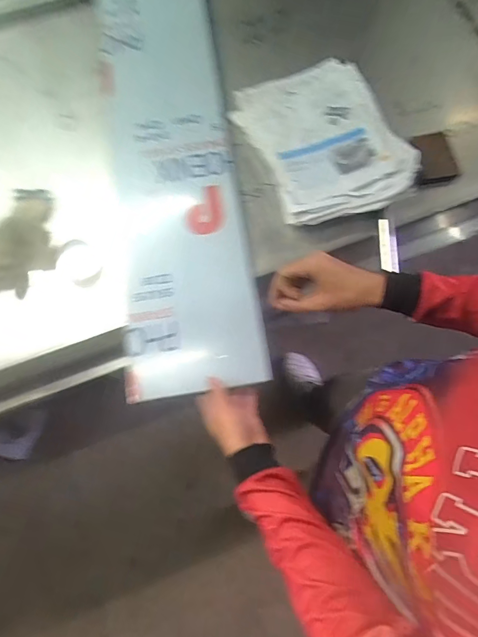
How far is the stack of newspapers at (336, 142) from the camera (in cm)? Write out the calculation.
Edges: (294, 73), (369, 212)
Physical size ≈ 28.9 cm
Size in pixels = sqrt((369 - 294)^2 + (212 - 73)^2) = 158 px
Focal length ≈ 380 px
Distance = focal length * physical size / size in pixels = 380 * 28.9 / 158 = 69.5 cm
